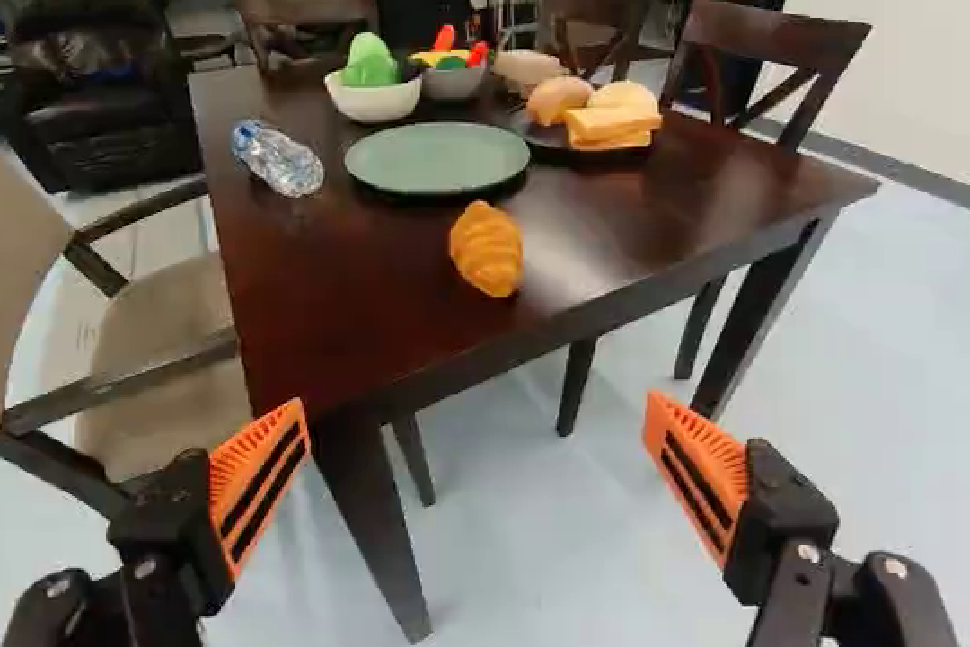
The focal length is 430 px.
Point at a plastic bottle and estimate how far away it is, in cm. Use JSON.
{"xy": [277, 159], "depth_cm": 50.0}
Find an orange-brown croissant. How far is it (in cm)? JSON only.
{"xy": [487, 250], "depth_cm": 37.6}
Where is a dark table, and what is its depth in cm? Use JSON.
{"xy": [311, 304], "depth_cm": 37.6}
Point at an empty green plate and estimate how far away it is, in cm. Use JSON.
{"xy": [439, 159], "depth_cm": 61.0}
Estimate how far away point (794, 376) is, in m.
1.204
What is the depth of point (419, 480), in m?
0.880
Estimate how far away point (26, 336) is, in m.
1.311
